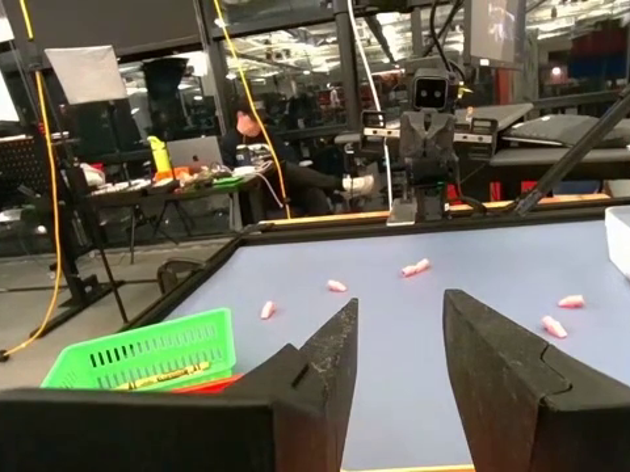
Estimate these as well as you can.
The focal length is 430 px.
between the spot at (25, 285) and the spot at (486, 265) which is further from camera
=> the spot at (25, 285)
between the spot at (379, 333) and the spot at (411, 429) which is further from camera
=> the spot at (379, 333)
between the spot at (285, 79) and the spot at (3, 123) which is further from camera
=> the spot at (285, 79)
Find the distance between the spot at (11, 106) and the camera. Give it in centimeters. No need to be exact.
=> about 271 centimeters
